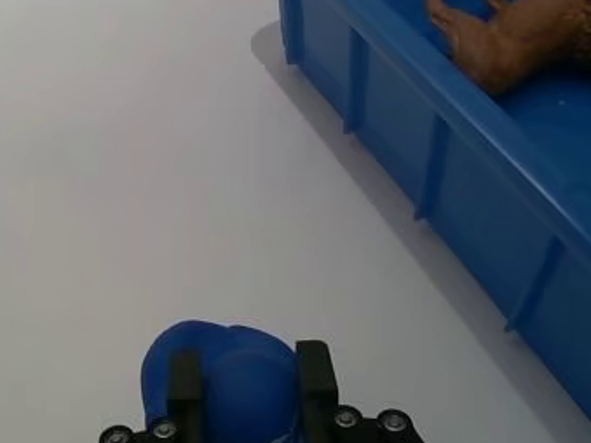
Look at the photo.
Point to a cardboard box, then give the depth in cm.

not in the image

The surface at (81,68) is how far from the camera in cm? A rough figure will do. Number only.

28

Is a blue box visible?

yep

